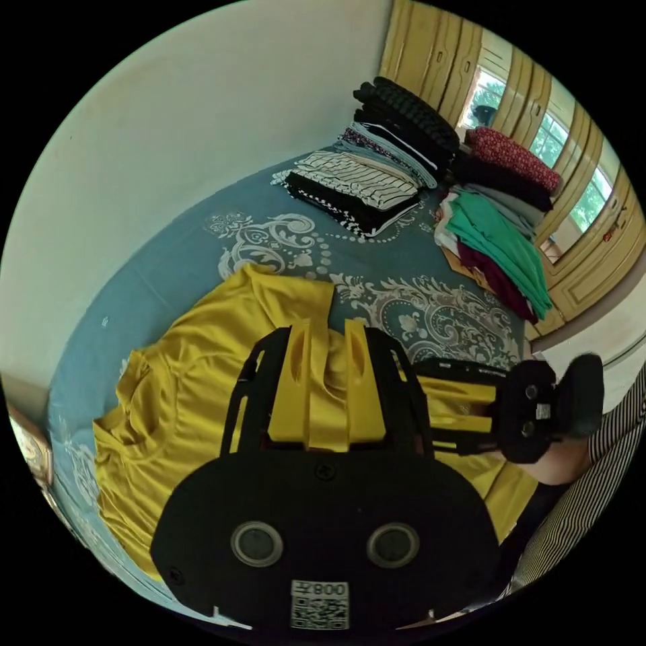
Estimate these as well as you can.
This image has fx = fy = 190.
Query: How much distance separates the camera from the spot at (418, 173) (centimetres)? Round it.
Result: 65 centimetres
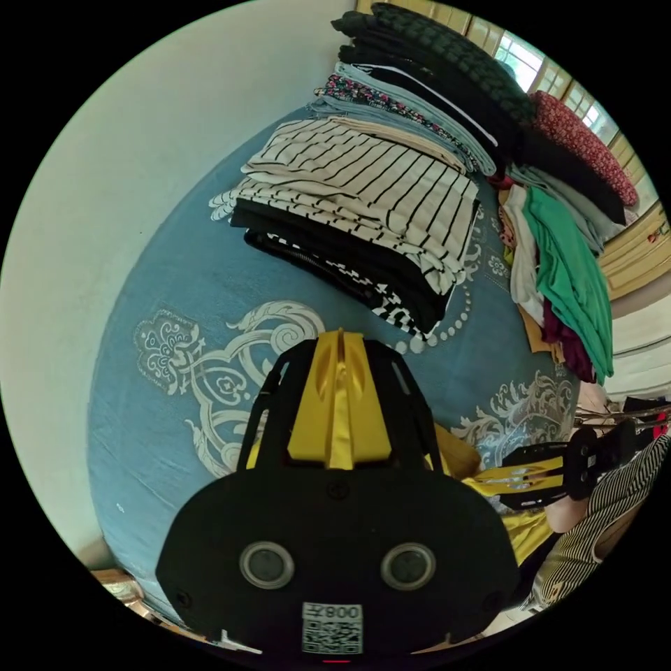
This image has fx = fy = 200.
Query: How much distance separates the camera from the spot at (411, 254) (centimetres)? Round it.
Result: 24 centimetres
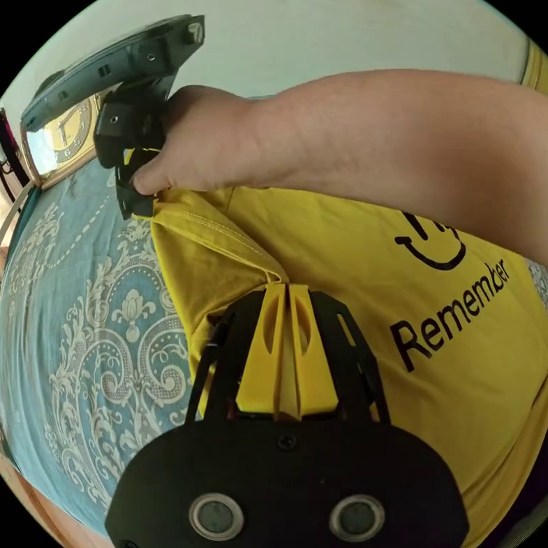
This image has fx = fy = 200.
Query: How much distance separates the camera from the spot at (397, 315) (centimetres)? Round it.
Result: 22 centimetres
